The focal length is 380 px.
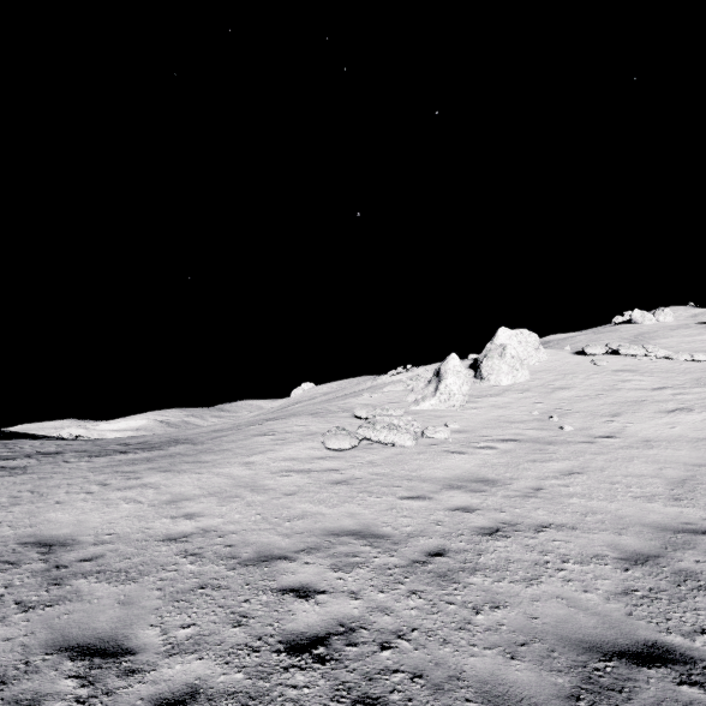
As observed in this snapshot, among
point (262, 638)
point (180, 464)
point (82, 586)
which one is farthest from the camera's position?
point (180, 464)

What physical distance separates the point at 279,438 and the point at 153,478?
16.2 feet

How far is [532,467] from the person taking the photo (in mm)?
10551

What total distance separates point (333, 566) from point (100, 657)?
3051mm

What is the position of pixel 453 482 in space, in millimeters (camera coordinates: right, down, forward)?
(2535, 3304, 9892)

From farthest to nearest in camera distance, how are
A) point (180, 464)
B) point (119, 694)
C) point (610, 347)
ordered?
point (610, 347)
point (180, 464)
point (119, 694)

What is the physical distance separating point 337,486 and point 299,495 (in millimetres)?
1037

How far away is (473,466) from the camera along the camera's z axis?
10926mm

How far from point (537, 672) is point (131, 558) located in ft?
20.2

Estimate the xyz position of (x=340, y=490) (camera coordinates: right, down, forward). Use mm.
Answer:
(-322, 3412, 9532)

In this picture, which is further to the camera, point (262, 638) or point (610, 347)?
point (610, 347)

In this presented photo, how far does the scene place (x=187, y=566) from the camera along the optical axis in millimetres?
6152

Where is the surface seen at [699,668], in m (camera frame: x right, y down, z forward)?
(3.37, 3.08, 3.88)

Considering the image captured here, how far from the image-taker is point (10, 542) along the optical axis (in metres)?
7.46

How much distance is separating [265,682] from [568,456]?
33.4 feet

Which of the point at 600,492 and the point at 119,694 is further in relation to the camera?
the point at 600,492

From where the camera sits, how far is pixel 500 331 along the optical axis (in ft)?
75.0

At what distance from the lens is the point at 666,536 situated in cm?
678

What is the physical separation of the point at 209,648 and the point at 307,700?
136 centimetres

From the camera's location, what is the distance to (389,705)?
350 centimetres

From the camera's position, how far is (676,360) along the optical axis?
21043mm

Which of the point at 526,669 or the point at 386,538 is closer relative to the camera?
the point at 526,669

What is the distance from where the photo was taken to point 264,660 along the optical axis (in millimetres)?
4086
